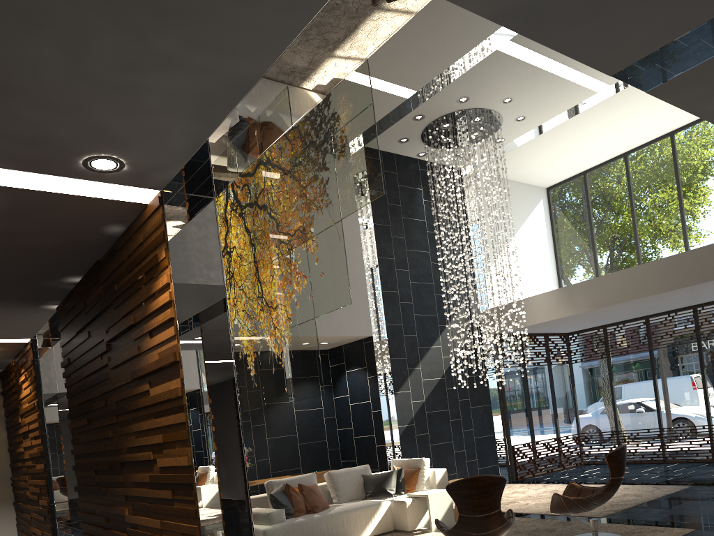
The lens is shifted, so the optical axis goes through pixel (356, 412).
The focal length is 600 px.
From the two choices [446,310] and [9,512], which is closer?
[9,512]

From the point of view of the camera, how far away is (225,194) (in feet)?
17.5

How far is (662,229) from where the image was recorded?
1101 cm

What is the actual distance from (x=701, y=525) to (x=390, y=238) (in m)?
6.38

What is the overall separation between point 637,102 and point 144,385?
9455mm

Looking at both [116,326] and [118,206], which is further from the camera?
[116,326]

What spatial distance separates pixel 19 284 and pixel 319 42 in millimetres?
3502

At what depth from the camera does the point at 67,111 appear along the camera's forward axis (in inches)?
94.3

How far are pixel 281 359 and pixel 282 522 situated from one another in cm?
260

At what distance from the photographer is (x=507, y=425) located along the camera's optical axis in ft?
37.2

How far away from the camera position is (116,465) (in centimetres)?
434

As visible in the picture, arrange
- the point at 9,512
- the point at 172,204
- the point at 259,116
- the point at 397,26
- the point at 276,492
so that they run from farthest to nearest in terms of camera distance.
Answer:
the point at 9,512 > the point at 276,492 > the point at 172,204 > the point at 259,116 > the point at 397,26

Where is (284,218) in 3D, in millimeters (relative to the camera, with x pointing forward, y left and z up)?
(4584, 556, 1476)

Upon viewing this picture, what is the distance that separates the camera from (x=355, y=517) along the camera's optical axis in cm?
724

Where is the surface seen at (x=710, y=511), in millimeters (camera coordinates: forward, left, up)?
(6670, -3926, -1093)

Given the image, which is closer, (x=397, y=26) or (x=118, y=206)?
(x=397, y=26)

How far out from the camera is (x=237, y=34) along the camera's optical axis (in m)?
2.06

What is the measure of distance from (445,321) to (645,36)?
327 inches

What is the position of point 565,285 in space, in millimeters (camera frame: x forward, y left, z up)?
(12697, -4395, 2690)

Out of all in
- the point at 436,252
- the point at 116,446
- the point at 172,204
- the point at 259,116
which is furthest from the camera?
the point at 436,252

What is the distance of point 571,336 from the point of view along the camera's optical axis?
12685 mm

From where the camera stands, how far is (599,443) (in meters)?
12.3

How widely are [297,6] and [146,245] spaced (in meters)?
1.86
